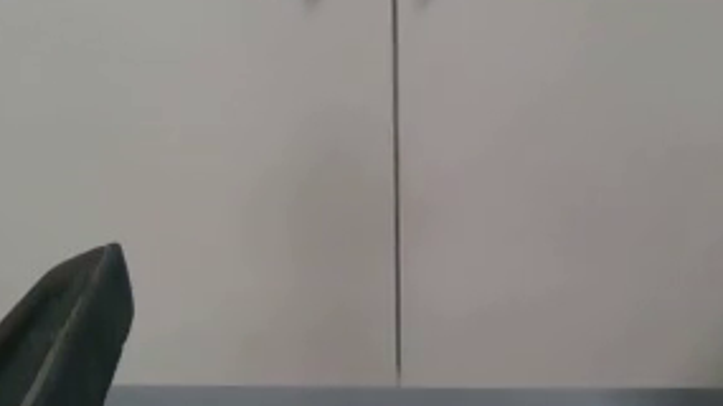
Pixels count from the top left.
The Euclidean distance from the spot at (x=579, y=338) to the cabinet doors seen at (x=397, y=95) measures 0.281 m.
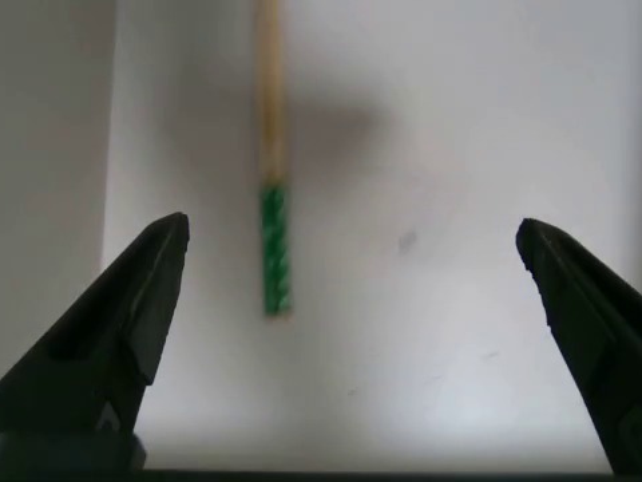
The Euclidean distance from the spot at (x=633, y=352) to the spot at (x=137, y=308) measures 0.096 m.
